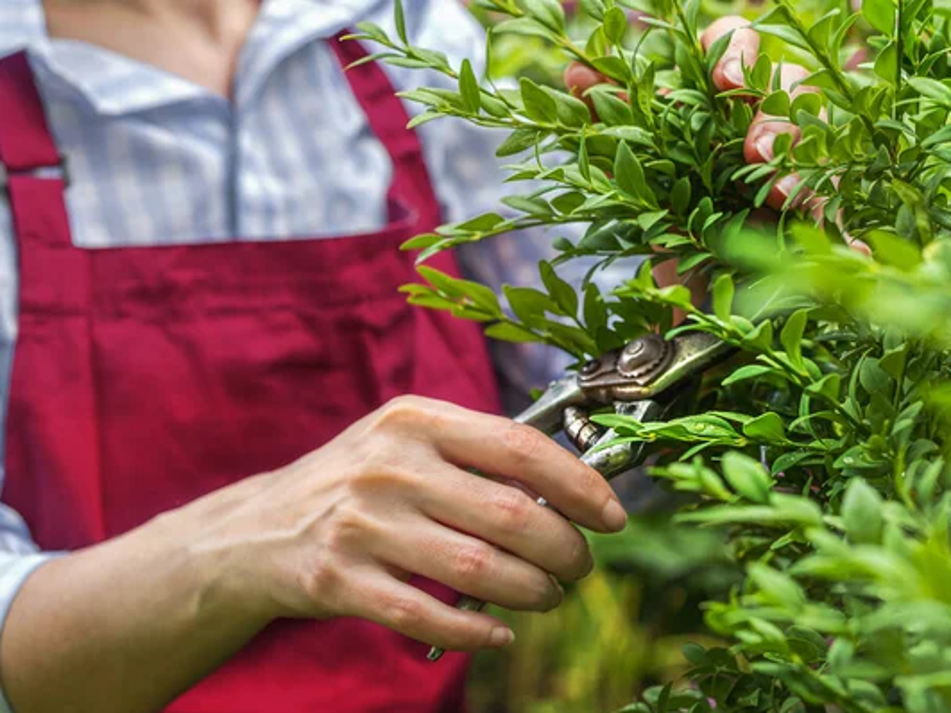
> What distance separates the pruning shears from the camera? A rough figure will do.
0.69 m.
